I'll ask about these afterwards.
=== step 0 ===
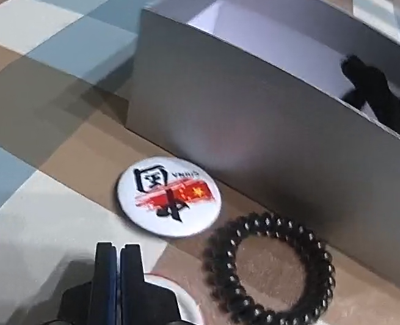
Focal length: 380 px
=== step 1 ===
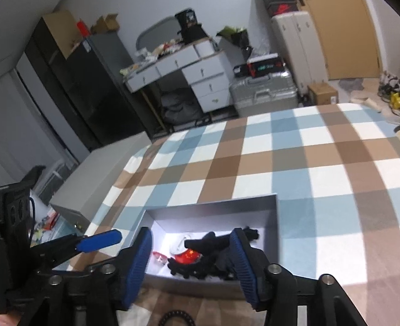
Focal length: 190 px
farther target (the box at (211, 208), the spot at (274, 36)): spot at (274, 36)
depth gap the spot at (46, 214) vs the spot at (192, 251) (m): 0.643
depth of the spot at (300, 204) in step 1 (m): 0.228
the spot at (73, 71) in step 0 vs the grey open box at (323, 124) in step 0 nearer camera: grey open box at (323, 124) in step 0
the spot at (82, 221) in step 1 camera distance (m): 0.447
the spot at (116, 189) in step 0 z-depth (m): 0.153
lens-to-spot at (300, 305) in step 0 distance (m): 0.137
